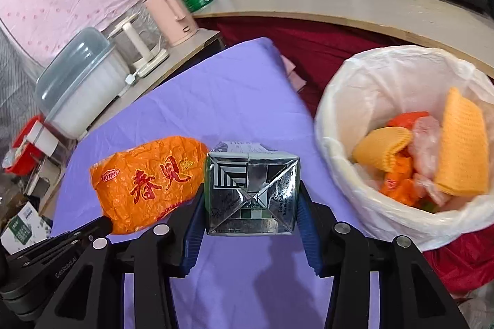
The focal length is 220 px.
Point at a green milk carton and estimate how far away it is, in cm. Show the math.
Location: (252, 188)
Edges: (205, 189), (299, 189)
Span in pixels = 299 - 205 = 94 px
True span ≈ 4.6 cm
Distance = focal length × true span / span in pixels = 220 × 4.6 / 94 = 10.8 cm
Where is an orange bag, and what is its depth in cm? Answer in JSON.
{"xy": [146, 179], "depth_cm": 20.6}
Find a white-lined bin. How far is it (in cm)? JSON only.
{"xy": [354, 96], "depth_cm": 27.1}
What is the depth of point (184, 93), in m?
0.42
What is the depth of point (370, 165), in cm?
21.8
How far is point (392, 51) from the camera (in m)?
0.24
